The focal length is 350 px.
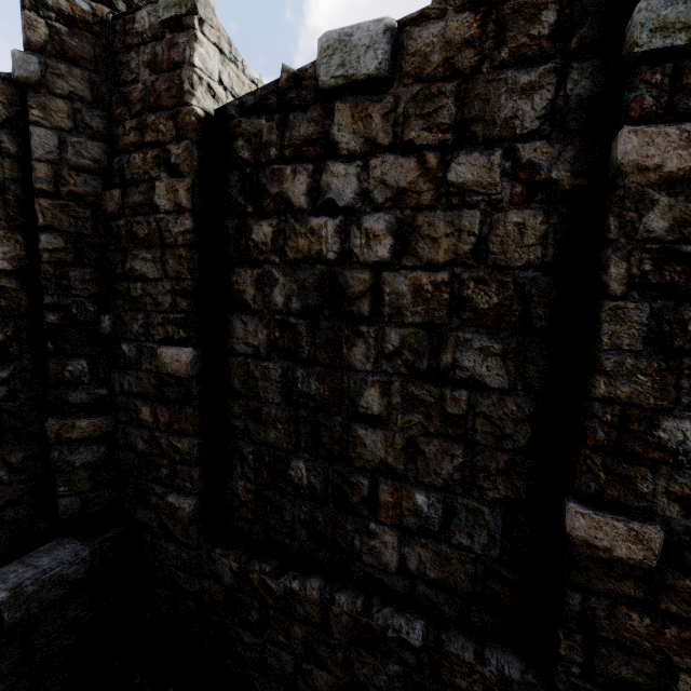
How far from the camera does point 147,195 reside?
11.7 ft

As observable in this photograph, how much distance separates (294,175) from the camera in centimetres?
323

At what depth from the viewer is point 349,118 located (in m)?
2.99

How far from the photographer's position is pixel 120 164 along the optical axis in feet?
12.1

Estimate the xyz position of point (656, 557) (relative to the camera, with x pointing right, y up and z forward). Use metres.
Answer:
(1.92, -1.31, 2.13)

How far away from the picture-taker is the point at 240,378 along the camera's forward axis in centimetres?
371

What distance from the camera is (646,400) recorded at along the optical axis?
2119 mm

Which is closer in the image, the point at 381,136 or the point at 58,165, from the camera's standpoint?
the point at 381,136

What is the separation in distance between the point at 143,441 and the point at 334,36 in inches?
176

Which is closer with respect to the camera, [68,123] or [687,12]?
[687,12]

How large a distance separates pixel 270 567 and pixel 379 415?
6.81 feet

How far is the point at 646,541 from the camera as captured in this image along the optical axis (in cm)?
214

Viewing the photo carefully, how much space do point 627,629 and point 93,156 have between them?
616 cm

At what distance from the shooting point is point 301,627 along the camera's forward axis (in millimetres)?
3461

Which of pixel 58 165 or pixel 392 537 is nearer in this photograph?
pixel 392 537

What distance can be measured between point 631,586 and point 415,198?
312 centimetres

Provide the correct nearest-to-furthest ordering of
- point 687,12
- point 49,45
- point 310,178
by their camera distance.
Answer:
point 687,12 < point 310,178 < point 49,45

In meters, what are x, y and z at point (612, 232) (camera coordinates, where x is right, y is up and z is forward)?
(1.63, 0.69, 2.11)

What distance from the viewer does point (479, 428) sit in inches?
112

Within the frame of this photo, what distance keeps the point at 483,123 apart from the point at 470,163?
0.29 m

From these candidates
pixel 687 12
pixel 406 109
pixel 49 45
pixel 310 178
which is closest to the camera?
pixel 687 12

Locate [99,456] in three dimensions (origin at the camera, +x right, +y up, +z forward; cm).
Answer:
(-293, -132, 412)

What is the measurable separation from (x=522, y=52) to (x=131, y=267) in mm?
4017
